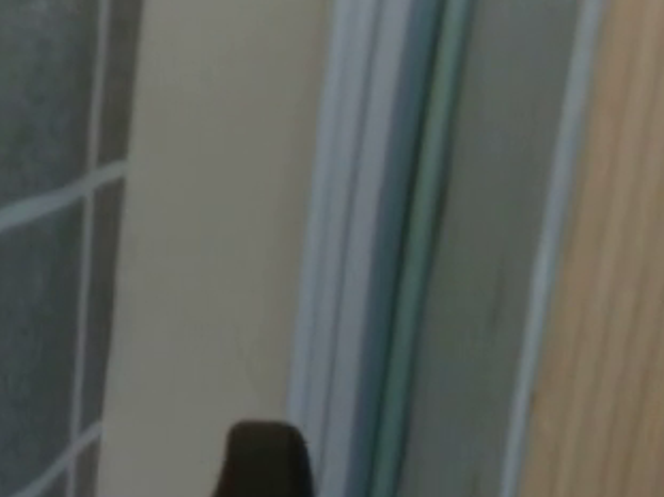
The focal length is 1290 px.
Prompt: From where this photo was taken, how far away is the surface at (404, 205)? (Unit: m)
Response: I'd estimate 0.158 metres.

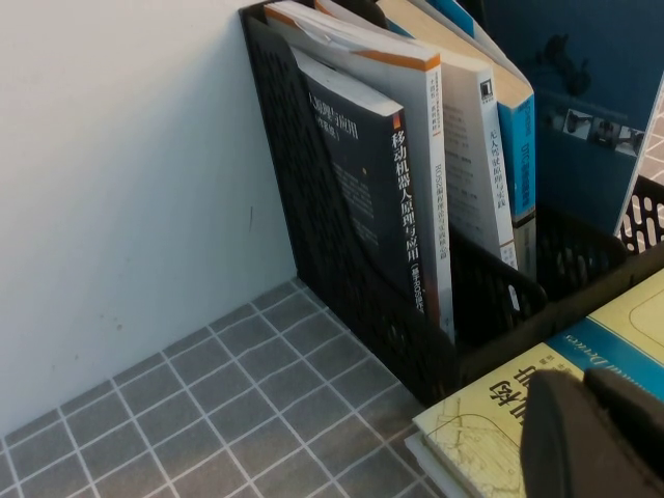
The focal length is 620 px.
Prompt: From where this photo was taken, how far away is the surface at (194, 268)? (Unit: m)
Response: I'd estimate 0.585 metres.

